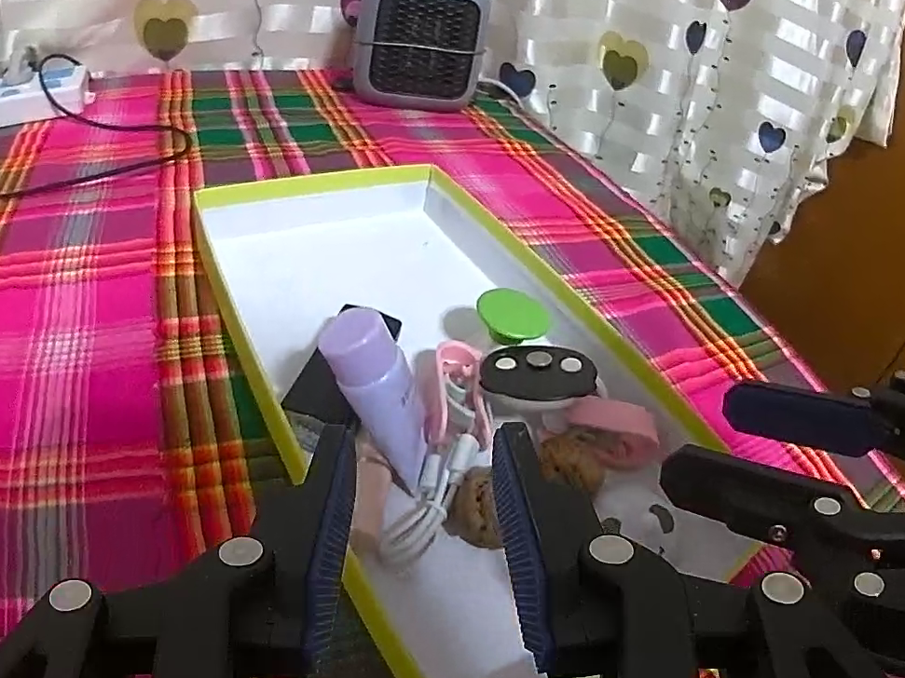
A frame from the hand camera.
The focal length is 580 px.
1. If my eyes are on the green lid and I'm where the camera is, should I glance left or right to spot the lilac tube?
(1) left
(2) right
1
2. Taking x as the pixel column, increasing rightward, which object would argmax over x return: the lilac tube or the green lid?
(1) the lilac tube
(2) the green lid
2
